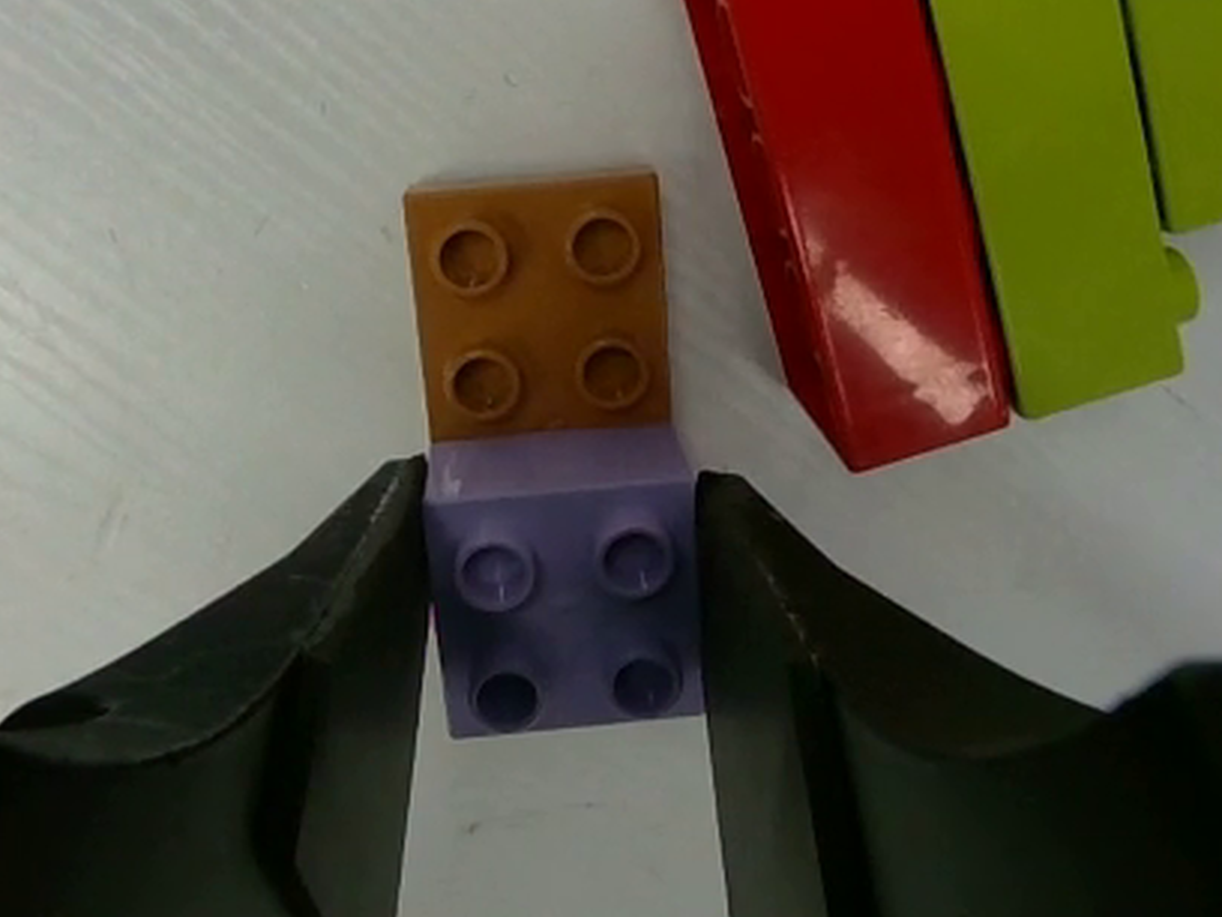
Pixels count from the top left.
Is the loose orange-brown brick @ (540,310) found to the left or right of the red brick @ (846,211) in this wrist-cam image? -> left
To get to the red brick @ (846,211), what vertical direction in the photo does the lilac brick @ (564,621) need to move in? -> up
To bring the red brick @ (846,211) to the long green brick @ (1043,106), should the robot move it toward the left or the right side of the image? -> right
